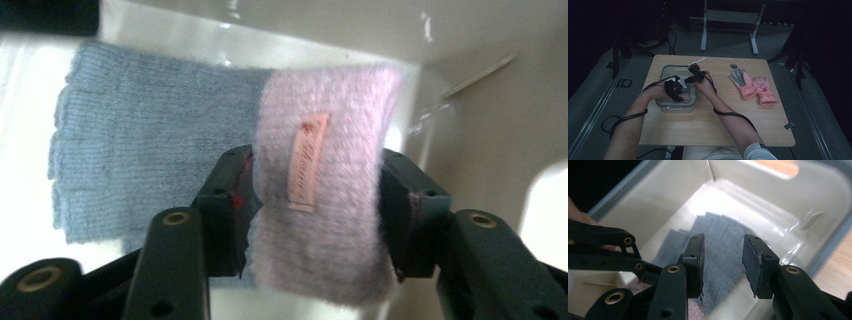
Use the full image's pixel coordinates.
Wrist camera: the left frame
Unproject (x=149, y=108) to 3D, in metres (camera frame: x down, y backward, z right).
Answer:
(-0.026, -0.145, -0.068)

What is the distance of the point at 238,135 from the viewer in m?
0.137

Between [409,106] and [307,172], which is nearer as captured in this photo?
[307,172]

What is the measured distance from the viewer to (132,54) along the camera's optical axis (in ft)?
0.480

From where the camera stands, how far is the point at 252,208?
94 millimetres

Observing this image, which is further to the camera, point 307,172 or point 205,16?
point 205,16

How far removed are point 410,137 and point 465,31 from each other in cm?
5.1

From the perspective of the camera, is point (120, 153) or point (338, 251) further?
point (120, 153)

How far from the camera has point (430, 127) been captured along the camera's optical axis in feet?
0.468

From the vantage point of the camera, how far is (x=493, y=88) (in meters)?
0.118

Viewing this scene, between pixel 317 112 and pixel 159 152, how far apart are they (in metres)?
0.091

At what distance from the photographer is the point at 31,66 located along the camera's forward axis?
0.520 feet

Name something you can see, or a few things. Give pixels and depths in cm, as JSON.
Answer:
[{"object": "small label", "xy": [305, 163], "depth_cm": 9.0}]

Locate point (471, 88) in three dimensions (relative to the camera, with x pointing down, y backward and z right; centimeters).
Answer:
(-3.2, -13.0, 8.5)

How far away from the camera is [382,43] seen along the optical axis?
13.7 centimetres

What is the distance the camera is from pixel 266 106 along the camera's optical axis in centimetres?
9.7

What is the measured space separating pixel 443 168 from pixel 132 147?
0.152m

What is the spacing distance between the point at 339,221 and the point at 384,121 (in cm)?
3.2
